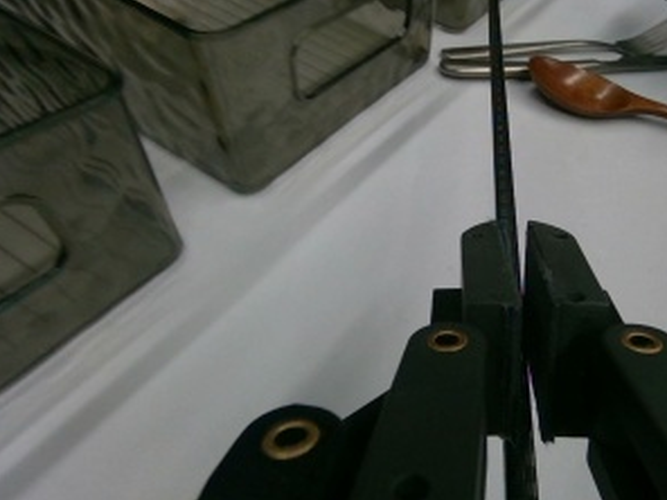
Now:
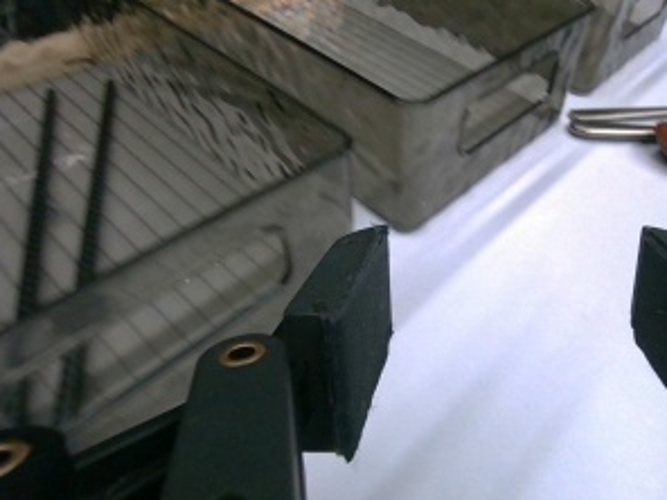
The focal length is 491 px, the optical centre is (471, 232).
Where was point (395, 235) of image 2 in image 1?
[235, 198]
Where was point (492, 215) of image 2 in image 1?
[351, 167]
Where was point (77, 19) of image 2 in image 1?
out of view
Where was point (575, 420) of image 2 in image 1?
hidden
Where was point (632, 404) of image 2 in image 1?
hidden
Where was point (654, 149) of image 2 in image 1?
[531, 86]
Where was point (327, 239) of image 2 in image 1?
[121, 207]
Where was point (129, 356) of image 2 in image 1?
out of view
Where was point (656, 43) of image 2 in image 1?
out of view
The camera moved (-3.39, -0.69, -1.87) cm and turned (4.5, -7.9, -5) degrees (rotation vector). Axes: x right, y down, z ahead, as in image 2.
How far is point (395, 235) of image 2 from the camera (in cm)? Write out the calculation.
In image 1: (235, 198)
Lens distortion: small
With the camera's turn undone = (235, 198) rotated by (-4.5, 7.9, 5) degrees = (316, 221)
Parallax in x = 316 − 395 = -79 px
Pixels from centre = 316 − 471 = -155 px
Depth = (focal length × move right − pixels from centre × move ahead) / parallax = (491 × (-3.39) − (-155) × (-1.87)) / (-79) = (-1664.49 − 289.85) / (-79) = -1954.34 / (-79) = 24.7 cm
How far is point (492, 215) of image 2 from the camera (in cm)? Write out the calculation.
In image 1: (351, 167)
Lens distortion: small
With the camera's turn undone = (351, 167) rotated by (-4.5, 7.9, 5) degrees = (426, 200)
Parallax in x = 426 − 492 = -66 px
Pixels from centre = 426 − 471 = -45 px
Depth = (focal length × move right − pixels from centre × move ahead) / parallax = (491 × (-3.39) − (-45) × (-1.87)) / (-66) = (-1664.49 − 84.15) / (-66) = -1748.64 / (-66) = 26.5 cm
